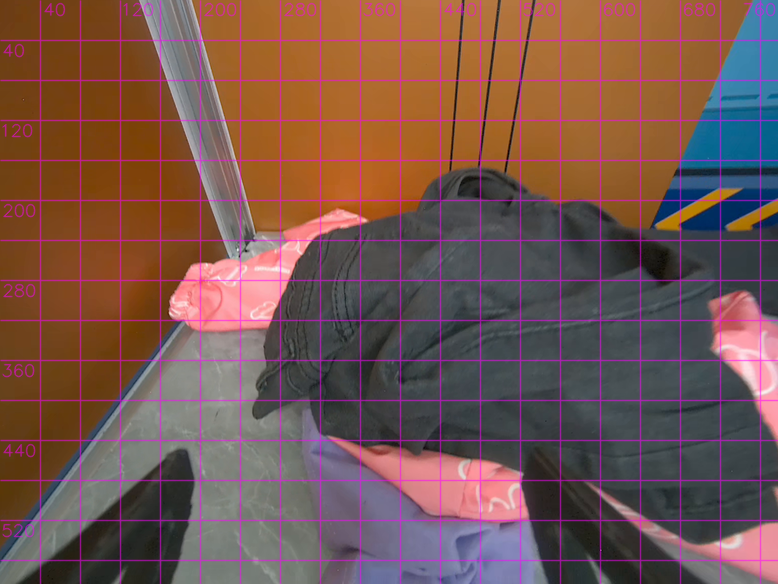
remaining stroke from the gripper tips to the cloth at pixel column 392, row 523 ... 0.052 m
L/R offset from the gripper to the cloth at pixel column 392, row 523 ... right by 0.018 m
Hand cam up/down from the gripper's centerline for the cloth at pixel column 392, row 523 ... down
